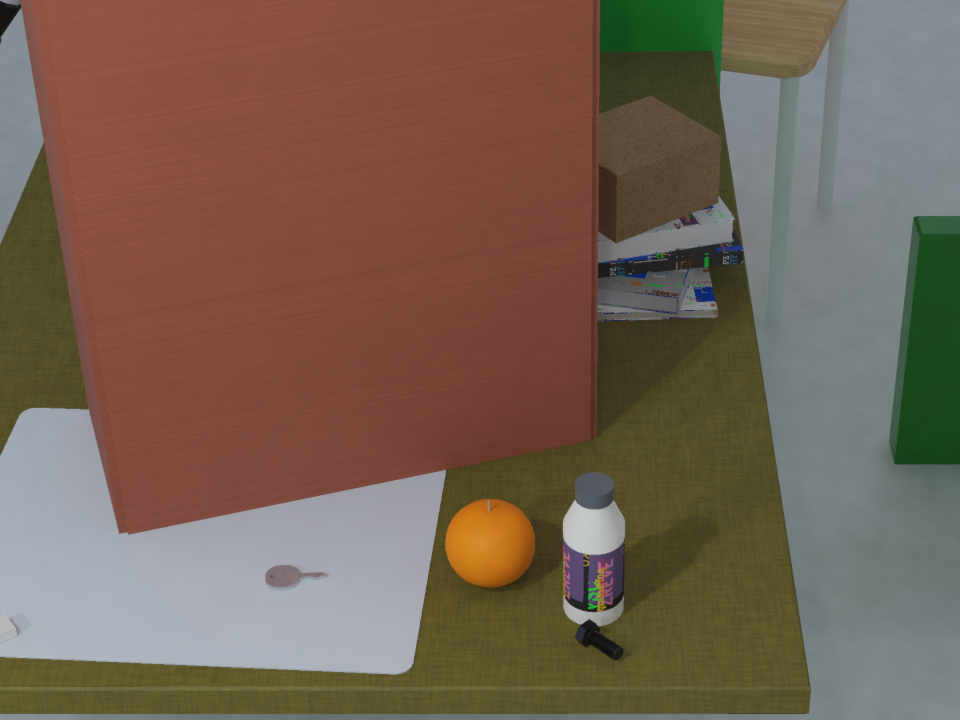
Judging by eye, point (737, 174) is 359 centimeters from the camera.
From the camera, the box at (653, 168) is more distant than the key at (288, 577) by 27 centimeters.
The depth of the bottle at (593, 552) is 157 centimeters.
